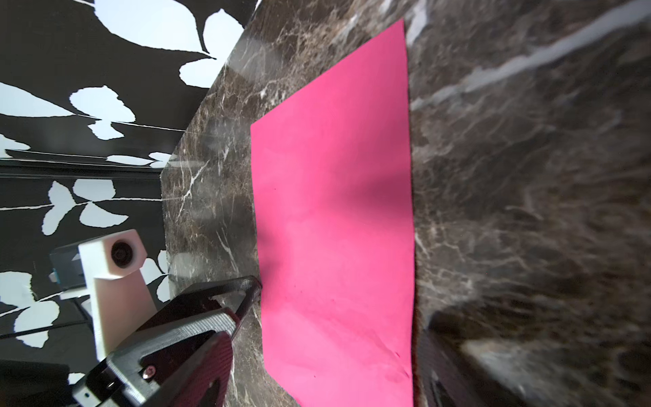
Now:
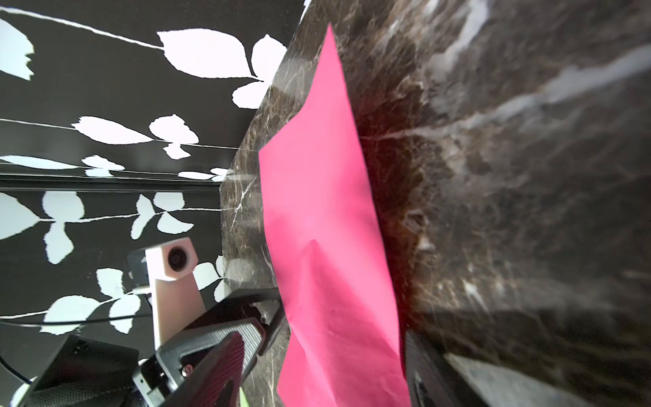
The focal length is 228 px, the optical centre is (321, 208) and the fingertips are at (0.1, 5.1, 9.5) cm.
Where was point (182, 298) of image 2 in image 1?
[128, 298]
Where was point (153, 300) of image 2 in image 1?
[92, 303]
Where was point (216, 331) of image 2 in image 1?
[184, 325]
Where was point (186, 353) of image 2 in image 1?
[147, 354]
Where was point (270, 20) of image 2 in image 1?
out of view
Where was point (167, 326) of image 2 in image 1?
[112, 331]
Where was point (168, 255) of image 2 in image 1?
[111, 250]
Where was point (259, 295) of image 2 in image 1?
[222, 287]
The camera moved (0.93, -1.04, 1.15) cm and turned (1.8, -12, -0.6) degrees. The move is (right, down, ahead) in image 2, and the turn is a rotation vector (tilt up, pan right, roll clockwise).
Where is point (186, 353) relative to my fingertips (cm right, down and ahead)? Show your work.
Same point in image 1: (147, 354)
Lens distortion: small
With the camera's turn undone = (147, 354) rotated by (-1.8, 12, 0.6) degrees = (209, 344)
Disparity in x = 209 - 186 = 23 px
Pixels from centre = 209 - 321 = -112 px
Depth = (focal length * move right - pixels from centre * move ahead) / disparity = (228 * 0.93 - (-112) * 1.15) / 23 = (212.04 - (-128.8)) / 23 = 340.84 / 23 = 14.8 cm
Right of the camera ≈ -8.8 cm
Down from the camera ≈ 8.8 cm
From the fingertips = (right, down, depth) - fingertips = (-8.8, 8.8, 14.8) - (0.1, 5.1, 9.5) = (-8.9, 3.7, 5.3) cm
Between the fingers? no
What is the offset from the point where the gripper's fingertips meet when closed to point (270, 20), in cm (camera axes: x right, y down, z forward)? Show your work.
Same point in image 1: out of view, so can't triangulate
Depth by eye ≈ 22.2 cm
Right of the camera ≈ -5.0 cm
Down from the camera ≈ -17.1 cm
From the fingertips = (right, down, depth) - fingertips = (-5.0, -17.1, 22.2) - (0.1, 5.1, 9.5) = (-5.1, -22.2, 12.7) cm
Between the fingers? no
